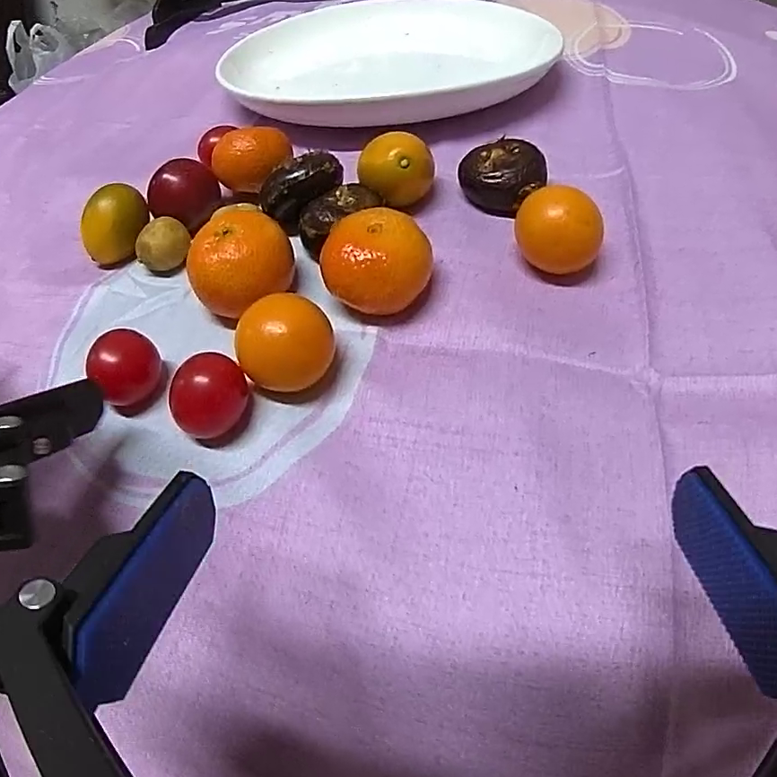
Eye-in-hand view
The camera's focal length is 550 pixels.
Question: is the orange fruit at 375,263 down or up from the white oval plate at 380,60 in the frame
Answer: down

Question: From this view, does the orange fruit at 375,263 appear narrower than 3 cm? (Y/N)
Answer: N

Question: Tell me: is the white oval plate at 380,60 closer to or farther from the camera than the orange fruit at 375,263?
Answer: farther

